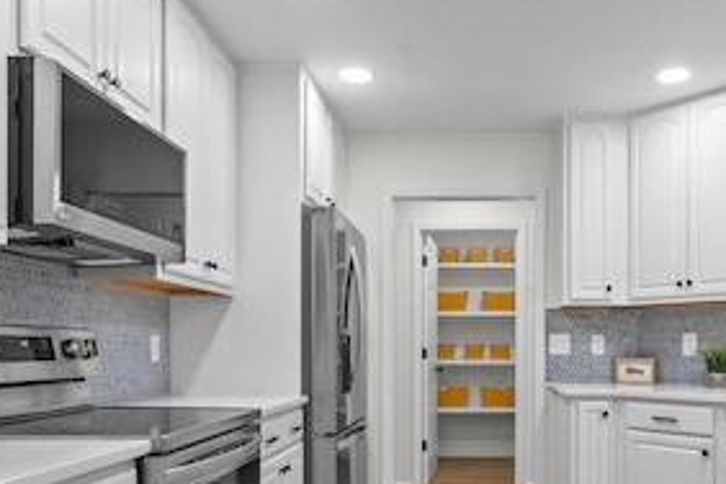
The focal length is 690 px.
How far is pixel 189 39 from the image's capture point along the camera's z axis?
291 centimetres

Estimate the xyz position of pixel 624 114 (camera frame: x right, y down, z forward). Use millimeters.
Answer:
(1497, -706, 3834)

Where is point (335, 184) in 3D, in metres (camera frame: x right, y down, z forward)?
(-0.11, -0.31, 4.18)

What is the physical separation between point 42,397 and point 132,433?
0.60 m

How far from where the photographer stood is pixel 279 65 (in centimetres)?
344

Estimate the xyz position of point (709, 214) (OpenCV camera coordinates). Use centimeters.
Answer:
(179, -14, 334)

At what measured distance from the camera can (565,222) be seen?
12.7 ft

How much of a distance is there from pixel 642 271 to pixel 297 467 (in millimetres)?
2102

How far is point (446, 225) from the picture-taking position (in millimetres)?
5847

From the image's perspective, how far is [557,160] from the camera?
4157mm

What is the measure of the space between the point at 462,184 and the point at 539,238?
1.89ft

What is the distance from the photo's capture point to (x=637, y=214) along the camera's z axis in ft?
12.1

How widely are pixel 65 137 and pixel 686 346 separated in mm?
3239

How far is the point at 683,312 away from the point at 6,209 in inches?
131

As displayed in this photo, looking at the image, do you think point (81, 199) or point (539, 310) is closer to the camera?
point (81, 199)

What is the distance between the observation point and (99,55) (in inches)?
88.6

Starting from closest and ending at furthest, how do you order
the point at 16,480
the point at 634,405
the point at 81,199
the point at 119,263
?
1. the point at 16,480
2. the point at 81,199
3. the point at 119,263
4. the point at 634,405

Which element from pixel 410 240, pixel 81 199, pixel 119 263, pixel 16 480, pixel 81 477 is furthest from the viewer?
pixel 410 240

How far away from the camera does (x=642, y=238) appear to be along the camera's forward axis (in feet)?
12.0

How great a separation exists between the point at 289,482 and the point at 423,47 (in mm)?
1946

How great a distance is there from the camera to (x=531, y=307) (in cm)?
421

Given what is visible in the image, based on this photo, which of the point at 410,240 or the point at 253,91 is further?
the point at 410,240

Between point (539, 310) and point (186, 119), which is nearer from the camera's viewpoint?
point (186, 119)
